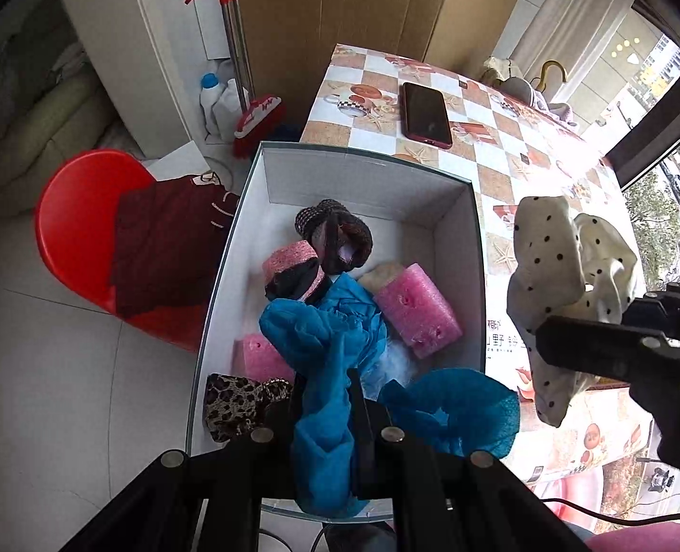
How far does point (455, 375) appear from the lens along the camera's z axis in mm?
117

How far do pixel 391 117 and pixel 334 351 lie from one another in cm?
43.5

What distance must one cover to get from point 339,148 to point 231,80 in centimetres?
98.1

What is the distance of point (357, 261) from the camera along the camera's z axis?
284 mm

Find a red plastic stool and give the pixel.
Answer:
(74, 217)

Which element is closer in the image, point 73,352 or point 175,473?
point 175,473

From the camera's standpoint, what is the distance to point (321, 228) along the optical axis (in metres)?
0.262

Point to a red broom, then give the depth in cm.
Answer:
[255, 118], 84.3 cm

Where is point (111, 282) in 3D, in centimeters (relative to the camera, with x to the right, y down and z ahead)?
(-50.4, 0.1, 50.8)

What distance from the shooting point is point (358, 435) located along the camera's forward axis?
7.6 centimetres

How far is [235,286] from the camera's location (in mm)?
243

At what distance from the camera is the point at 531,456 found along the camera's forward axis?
256mm

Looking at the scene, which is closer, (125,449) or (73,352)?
(125,449)

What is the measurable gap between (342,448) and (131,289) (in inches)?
24.96

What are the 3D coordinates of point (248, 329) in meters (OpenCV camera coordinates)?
(-0.090, 0.052, 0.278)

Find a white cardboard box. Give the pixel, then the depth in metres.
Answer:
(365, 180), 0.284 metres

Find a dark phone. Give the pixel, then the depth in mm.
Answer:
(426,112), 417 mm

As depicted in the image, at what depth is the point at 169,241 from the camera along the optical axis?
55.3cm

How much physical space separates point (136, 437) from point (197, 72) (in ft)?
4.261

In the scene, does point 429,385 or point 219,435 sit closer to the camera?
point 429,385

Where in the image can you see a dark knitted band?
(334, 242)

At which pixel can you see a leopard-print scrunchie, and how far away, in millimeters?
[235, 403], 188 millimeters

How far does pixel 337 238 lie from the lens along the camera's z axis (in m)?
0.258
